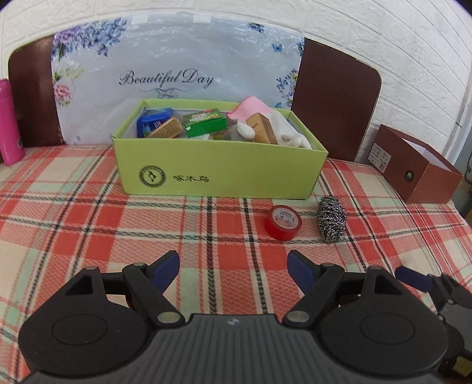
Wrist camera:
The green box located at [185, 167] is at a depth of 265 millimetres.
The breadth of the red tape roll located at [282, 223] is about 43 millimetres.
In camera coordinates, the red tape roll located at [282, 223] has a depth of 266 millimetres.
